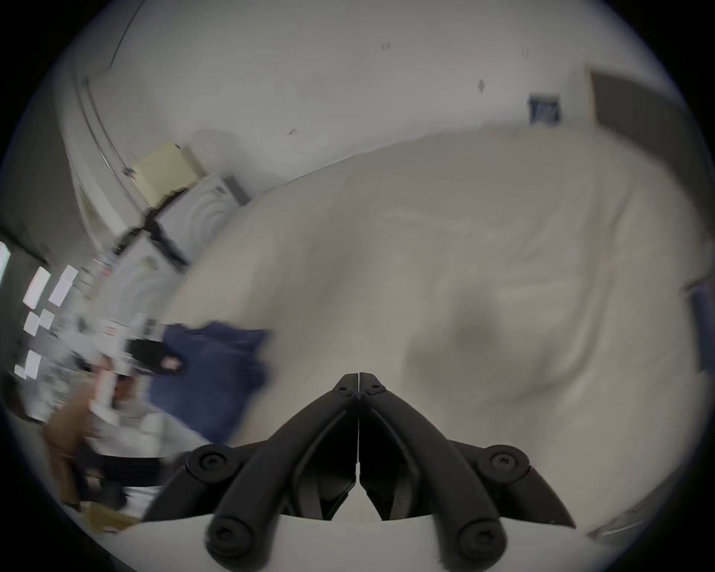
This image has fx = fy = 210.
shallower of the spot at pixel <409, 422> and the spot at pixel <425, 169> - the spot at pixel <409, 422>
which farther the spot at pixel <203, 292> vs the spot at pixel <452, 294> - the spot at pixel <203, 292>
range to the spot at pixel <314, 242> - 43.3 cm
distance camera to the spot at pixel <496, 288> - 22.0 cm
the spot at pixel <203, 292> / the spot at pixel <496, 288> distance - 70.1 cm
